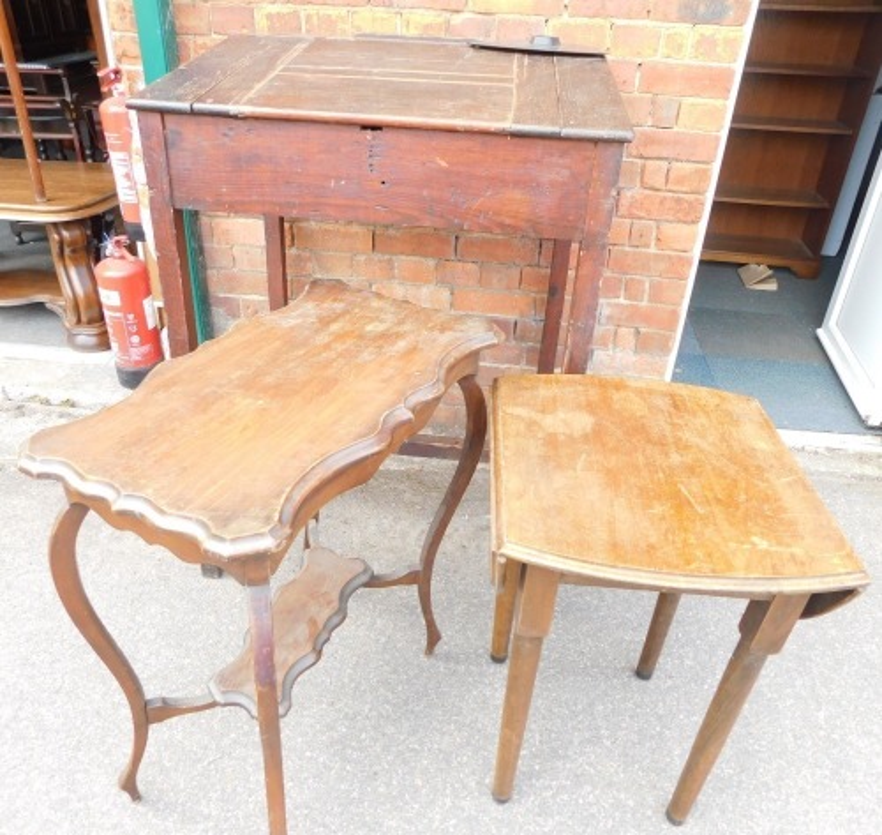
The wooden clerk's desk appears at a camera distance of 2.0 meters.
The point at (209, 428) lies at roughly 1.8 meters from the camera.
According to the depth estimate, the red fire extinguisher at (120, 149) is 3.0 meters from the camera.
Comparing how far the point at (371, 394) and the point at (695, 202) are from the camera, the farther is the point at (695, 202).
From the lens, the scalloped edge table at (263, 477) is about 1.7 meters away.
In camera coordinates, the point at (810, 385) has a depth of 3.5 meters.
